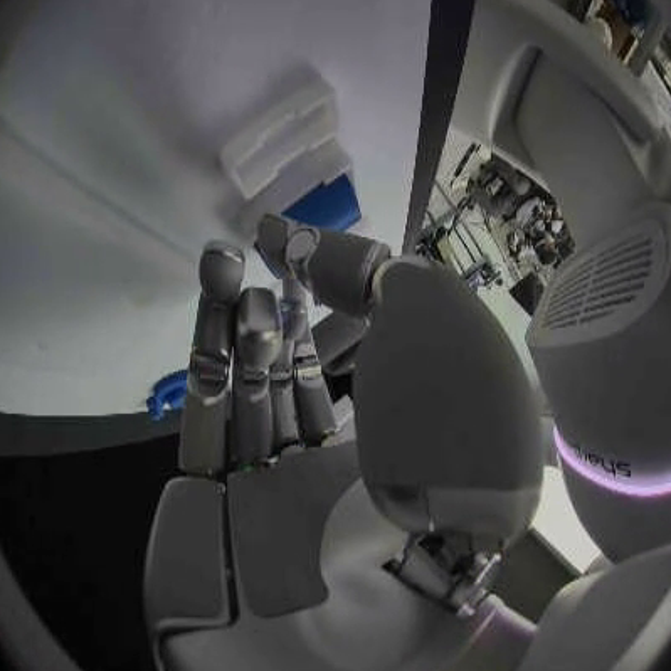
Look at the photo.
**What's the depth of the spot at [177, 162] in this frame?**
69 millimeters

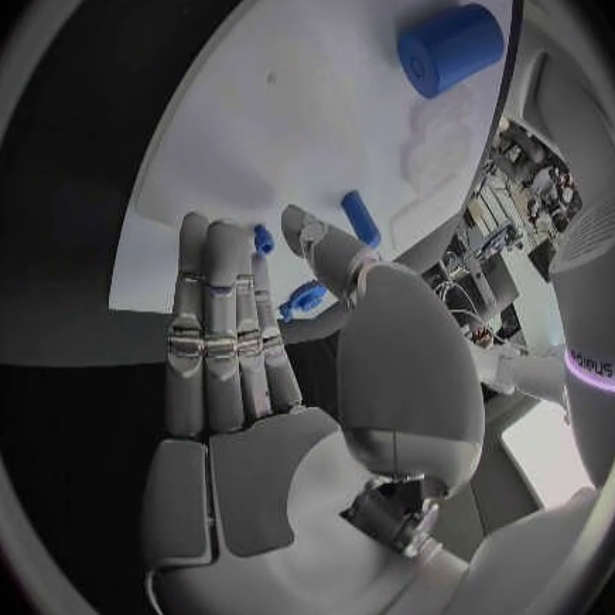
**What's the depth of the spot at [270, 140] in this frame?**
87 millimeters

